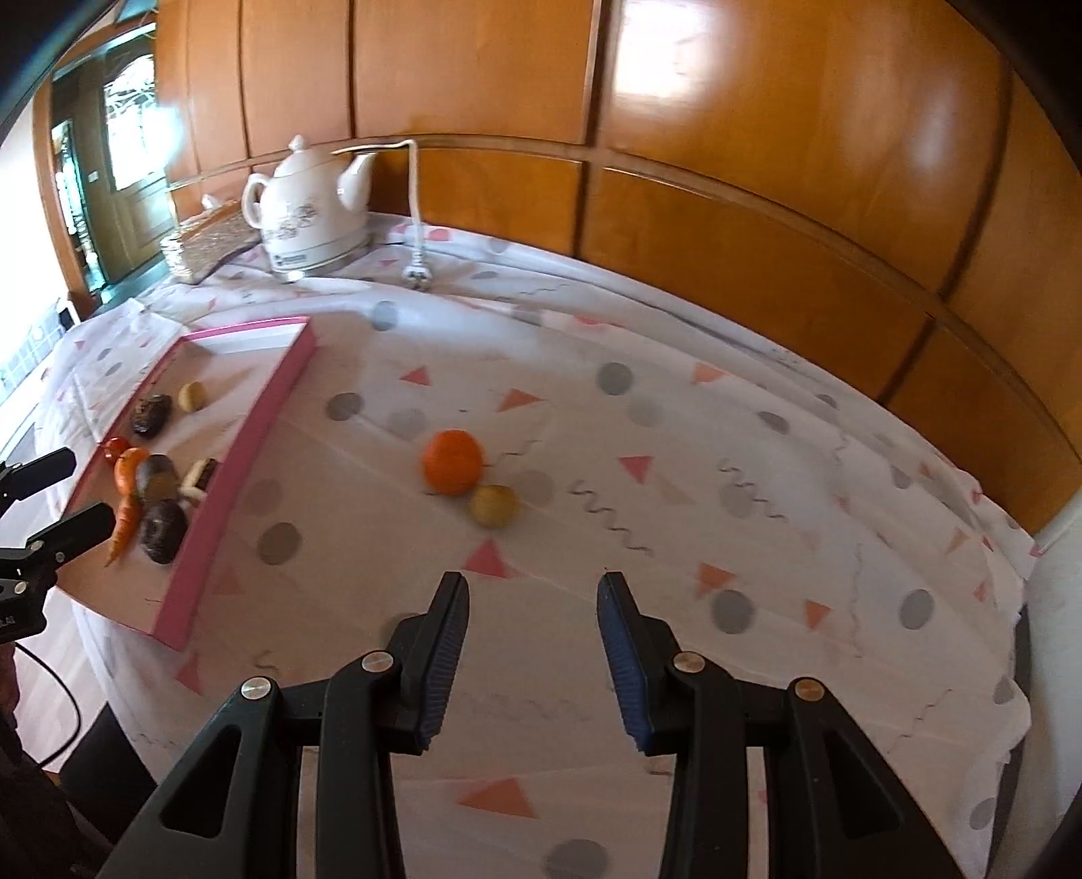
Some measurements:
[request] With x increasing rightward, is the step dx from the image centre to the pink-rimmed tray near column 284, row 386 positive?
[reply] No.
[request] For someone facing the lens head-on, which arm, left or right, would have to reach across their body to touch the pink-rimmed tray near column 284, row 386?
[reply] Left.
